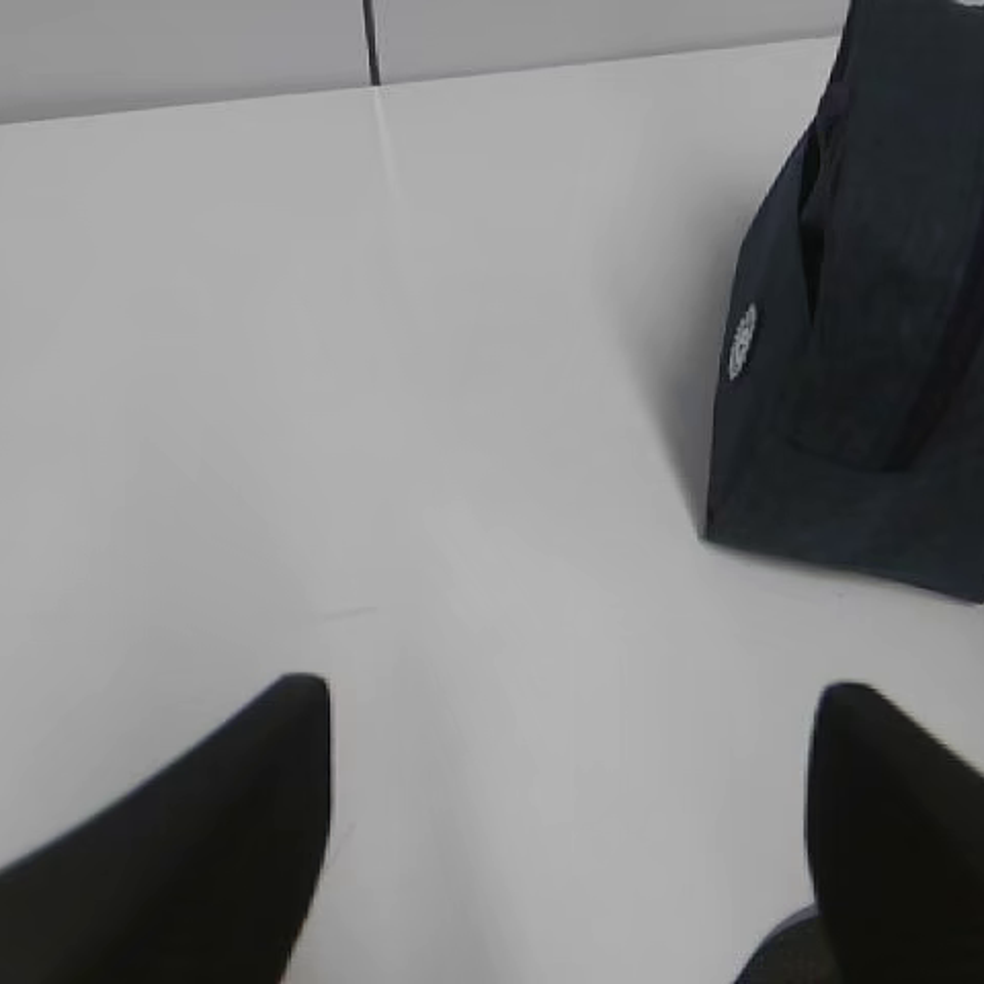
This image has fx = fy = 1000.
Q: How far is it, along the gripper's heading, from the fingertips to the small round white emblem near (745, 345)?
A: 297 millimeters.
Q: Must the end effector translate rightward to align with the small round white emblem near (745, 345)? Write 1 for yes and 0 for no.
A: 1
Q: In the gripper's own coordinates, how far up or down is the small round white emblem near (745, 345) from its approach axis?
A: 27 millimeters down.
